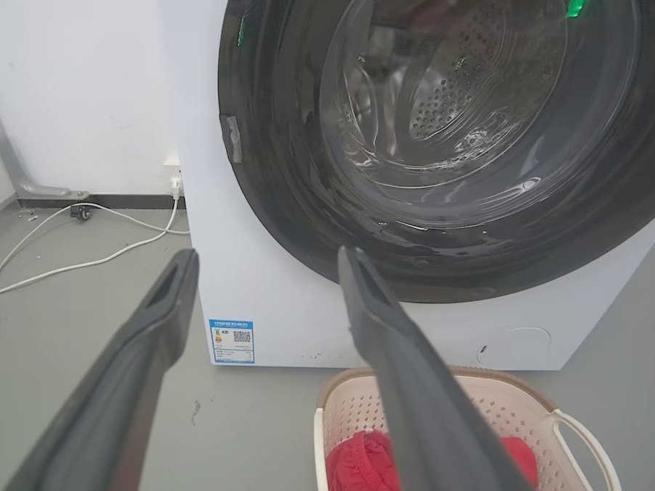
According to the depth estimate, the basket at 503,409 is 0.520 meters from the camera.
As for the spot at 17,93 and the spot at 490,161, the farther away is the spot at 17,93.
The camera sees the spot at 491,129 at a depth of 0.444 meters.
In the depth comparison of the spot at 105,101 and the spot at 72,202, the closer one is the spot at 105,101.
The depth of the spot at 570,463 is 0.440 meters.
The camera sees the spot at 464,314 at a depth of 0.568 meters.
